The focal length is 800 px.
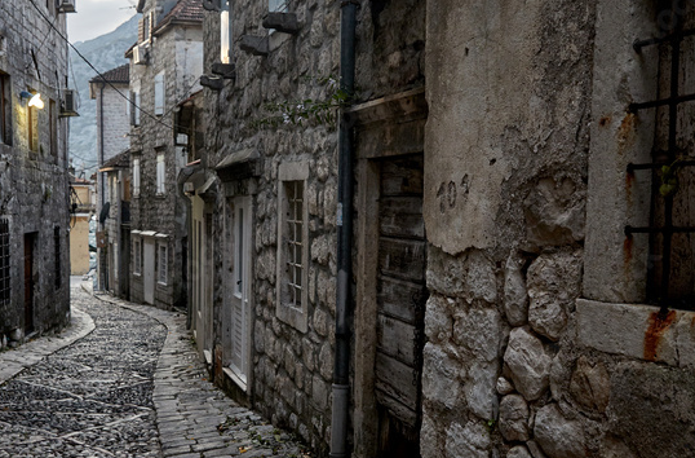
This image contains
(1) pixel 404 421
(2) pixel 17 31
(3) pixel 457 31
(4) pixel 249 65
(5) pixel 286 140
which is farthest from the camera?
(2) pixel 17 31

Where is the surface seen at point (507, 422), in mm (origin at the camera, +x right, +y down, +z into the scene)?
(612, 746, 3093)

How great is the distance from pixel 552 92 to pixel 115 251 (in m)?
27.9

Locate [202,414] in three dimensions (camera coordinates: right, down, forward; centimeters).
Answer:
(-144, 184, 773)

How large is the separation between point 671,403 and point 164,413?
20.6ft

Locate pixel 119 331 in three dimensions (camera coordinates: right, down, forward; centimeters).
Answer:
(-503, 226, 1716)

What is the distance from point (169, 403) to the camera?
331 inches

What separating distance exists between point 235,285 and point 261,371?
1.88 metres

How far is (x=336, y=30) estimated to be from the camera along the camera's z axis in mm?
5653

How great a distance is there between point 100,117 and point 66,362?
22794 millimetres

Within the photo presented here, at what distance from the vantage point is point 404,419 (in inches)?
186

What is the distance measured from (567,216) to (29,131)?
14.0 meters

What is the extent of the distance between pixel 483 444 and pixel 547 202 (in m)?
1.03

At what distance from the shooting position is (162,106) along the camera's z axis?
964 inches

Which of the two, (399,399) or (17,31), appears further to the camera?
(17,31)

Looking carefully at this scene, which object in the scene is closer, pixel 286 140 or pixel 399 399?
pixel 399 399

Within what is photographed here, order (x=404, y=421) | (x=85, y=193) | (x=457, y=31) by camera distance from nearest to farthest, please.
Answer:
(x=457, y=31)
(x=404, y=421)
(x=85, y=193)

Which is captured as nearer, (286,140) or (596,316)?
(596,316)

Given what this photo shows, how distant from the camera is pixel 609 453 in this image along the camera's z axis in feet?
8.46

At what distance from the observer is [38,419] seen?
7444mm

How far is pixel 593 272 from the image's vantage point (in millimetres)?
2672

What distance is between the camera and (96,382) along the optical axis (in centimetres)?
993

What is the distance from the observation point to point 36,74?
1582cm
